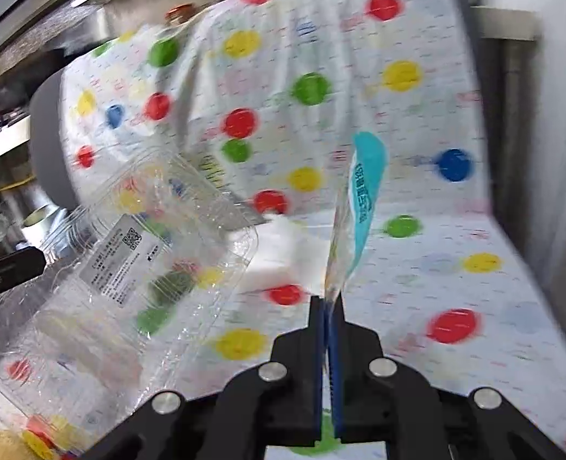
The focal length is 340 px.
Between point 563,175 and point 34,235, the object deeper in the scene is point 34,235.
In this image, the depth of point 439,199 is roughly 42 centimeters.
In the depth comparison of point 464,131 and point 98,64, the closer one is point 464,131.
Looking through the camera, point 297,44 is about 39 centimeters away.
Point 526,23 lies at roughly 35 centimeters from the camera.
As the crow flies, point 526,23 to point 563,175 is 26 centimeters.
